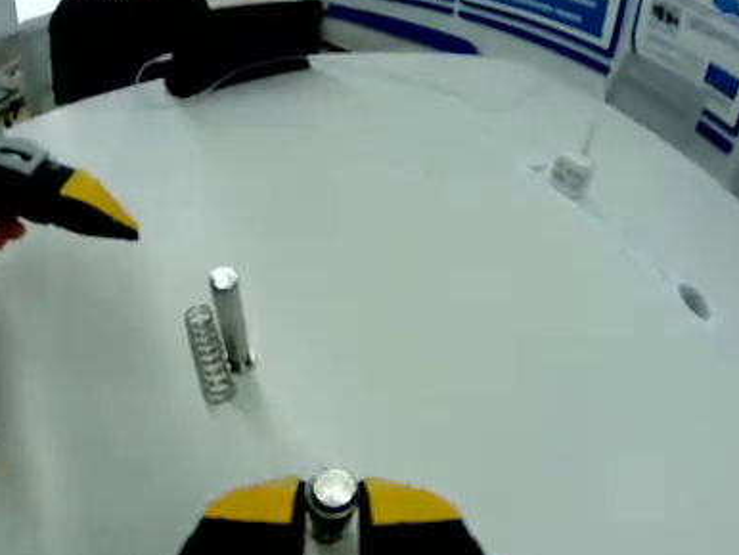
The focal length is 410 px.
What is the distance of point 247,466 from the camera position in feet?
0.50

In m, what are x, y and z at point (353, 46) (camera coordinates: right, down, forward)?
(-0.119, -2.320, 3.574)

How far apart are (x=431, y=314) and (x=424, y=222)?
90 millimetres

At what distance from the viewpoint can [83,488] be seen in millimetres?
126

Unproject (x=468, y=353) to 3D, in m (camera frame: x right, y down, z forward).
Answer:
(0.054, 0.041, 0.211)

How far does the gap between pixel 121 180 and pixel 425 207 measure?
0.872ft

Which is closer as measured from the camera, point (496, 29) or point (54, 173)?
point (54, 173)

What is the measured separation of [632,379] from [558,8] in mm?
2365

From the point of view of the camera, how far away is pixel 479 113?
0.51 meters

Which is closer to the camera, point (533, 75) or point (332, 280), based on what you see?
point (332, 280)

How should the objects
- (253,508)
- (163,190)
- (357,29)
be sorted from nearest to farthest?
1. (253,508)
2. (163,190)
3. (357,29)

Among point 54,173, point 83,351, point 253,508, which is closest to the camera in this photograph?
point 253,508

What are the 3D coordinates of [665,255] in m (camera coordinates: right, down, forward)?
(0.296, -0.024, 0.322)

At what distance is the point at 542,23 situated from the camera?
1852 millimetres

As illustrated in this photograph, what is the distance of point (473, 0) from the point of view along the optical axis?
7.142 ft

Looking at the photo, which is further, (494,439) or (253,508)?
(494,439)

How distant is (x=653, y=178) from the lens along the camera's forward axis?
0.47m

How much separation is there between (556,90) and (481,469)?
2.714ft

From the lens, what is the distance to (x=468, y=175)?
1.187 ft

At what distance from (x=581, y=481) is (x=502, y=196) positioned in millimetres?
250

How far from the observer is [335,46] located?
3.79 metres

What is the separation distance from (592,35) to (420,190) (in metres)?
2.14

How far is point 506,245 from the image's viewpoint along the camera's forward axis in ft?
0.94
